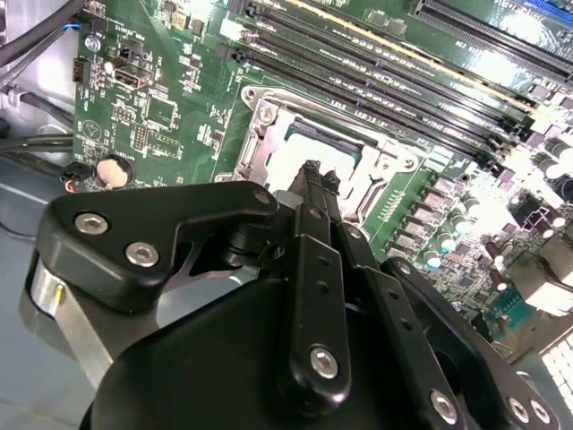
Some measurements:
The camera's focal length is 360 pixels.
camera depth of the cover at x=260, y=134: 19.6 cm
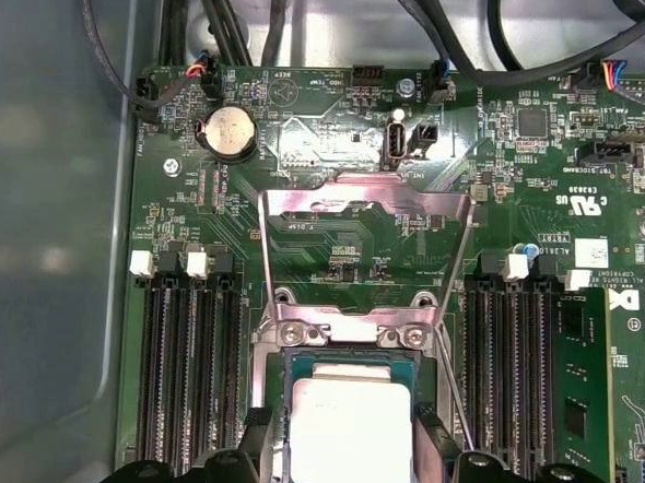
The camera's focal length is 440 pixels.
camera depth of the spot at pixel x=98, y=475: 15.7 cm
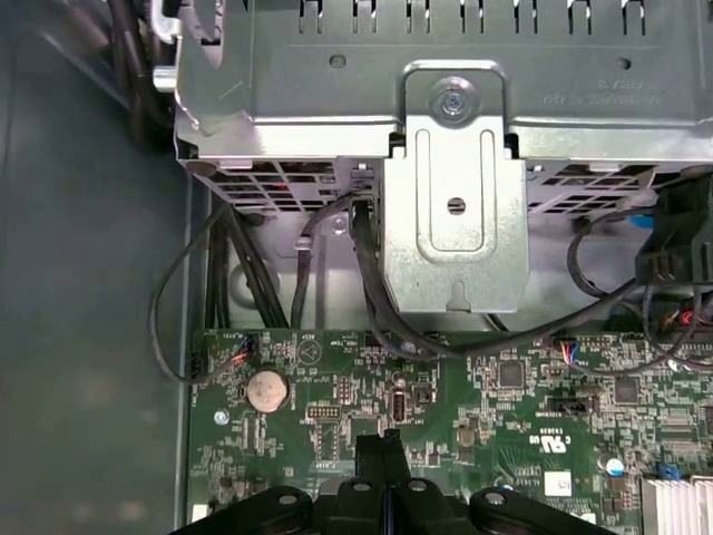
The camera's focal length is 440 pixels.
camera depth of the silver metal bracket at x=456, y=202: 15.0 cm
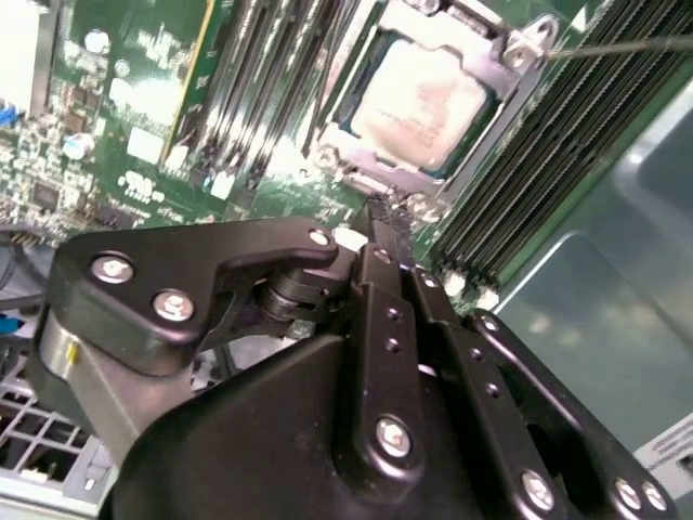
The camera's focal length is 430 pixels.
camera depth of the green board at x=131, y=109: 17.7 cm
